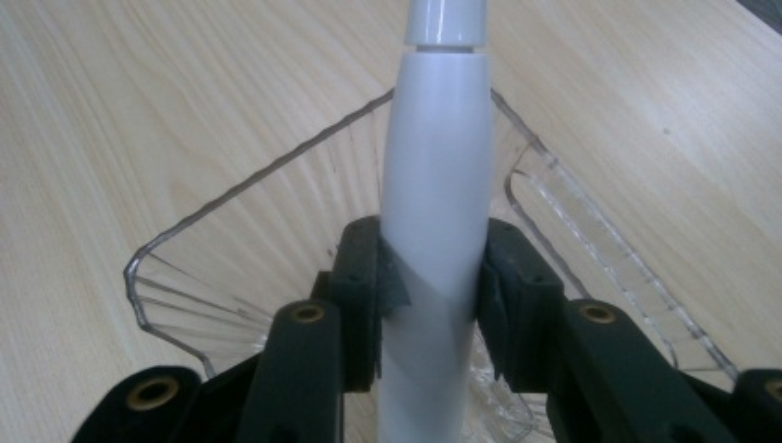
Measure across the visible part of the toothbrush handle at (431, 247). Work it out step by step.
True size ≈ 2.1 cm
Edge pixels: (388, 244), (482, 251)
Size in the image = √((482 - 388)² + (251 - 244)²) = 94 px
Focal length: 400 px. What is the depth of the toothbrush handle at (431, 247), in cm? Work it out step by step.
Depth = focal length · true size / size in the image = 400 · 2.1 / 94 = 8.9 cm
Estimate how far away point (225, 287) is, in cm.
18.9
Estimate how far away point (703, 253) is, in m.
0.198
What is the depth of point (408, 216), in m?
0.085
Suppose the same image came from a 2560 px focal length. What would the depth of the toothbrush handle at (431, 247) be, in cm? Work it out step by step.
Depth = focal length · true size / size in the image = 2560 · 2.1 / 94 = 57.2 cm
